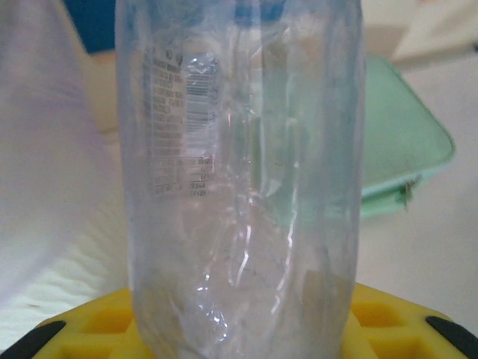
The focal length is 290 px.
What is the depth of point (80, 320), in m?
0.064
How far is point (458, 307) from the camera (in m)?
0.371
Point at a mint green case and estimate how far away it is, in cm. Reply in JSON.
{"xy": [408, 146], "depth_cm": 38.3}
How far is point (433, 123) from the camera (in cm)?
40.0
